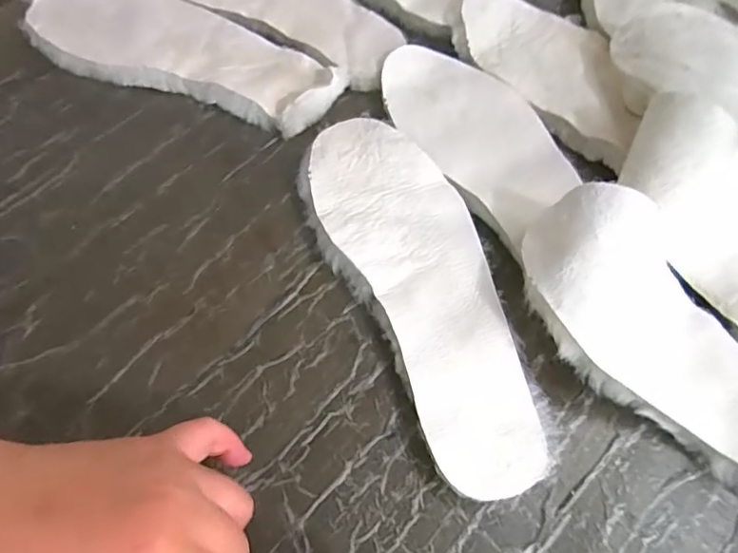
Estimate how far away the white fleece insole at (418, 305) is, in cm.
36.0
